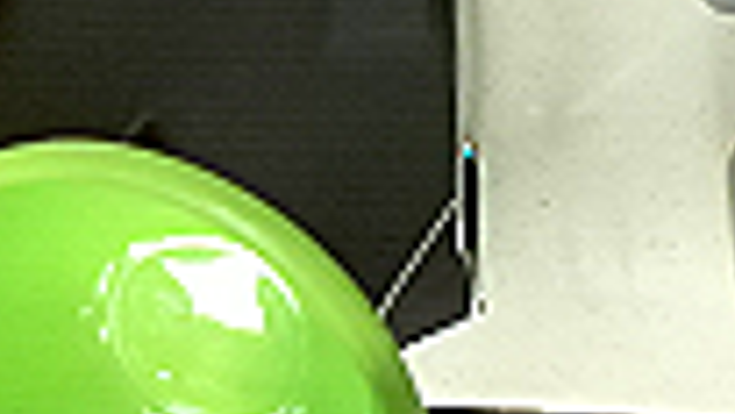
### What's the camera depth reading for the pale floor at (588, 203)? Use inches. Digits only.
28.3

### Check whether pixel (310, 253) lies at a greater depth than the yellow-green round bowl at (139, 360).
no

### How far is pixel (360, 174) from where the picture was taken? Use inches. Digits only.
17.1

